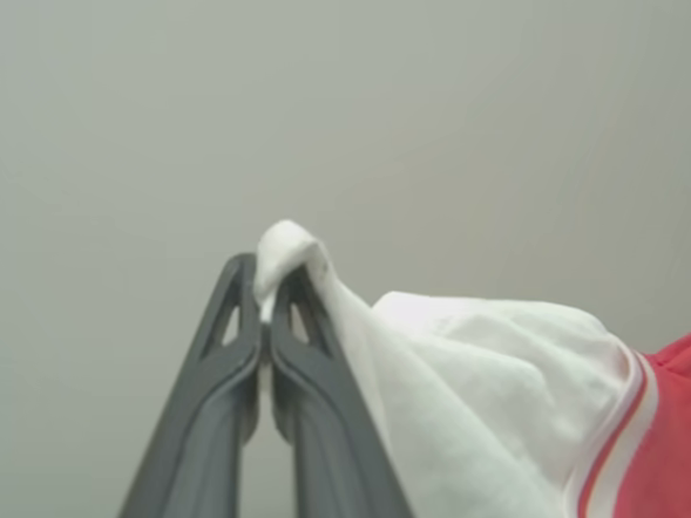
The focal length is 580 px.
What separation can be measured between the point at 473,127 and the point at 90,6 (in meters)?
0.37

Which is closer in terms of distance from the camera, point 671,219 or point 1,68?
point 1,68

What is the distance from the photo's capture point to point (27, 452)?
1.789ft

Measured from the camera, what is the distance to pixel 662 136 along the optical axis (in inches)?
24.89

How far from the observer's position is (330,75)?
0.53 meters

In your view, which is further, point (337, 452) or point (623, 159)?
point (623, 159)

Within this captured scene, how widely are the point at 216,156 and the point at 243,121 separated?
0.04 meters

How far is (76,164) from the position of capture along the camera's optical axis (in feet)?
1.61

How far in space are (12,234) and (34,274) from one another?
43 millimetres

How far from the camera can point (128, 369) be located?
551 millimetres

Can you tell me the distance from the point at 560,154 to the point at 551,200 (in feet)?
0.15

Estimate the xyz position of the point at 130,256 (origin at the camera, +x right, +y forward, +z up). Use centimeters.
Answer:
(-20.5, 52.4, 0.3)

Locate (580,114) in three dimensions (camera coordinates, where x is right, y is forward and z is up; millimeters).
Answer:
(227, 603, 144)

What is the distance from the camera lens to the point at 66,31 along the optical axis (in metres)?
0.46

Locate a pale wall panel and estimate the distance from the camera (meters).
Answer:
[313, 63], 0.523 meters

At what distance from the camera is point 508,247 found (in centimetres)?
62.0

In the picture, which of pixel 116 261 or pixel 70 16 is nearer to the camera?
pixel 70 16

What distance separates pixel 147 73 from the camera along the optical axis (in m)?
0.48
